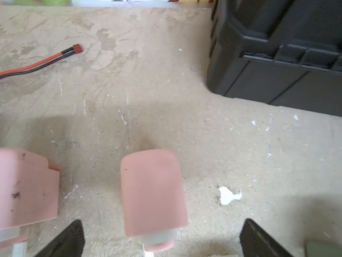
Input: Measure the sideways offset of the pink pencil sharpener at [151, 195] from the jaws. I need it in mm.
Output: Just about 11 mm left.
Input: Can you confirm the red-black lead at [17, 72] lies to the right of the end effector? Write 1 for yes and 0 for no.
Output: 0
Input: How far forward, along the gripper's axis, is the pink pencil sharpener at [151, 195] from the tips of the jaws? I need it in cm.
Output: 4.2 cm in the pointing direction.
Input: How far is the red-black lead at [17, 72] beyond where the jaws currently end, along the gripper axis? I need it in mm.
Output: 197 mm from the fingertips.
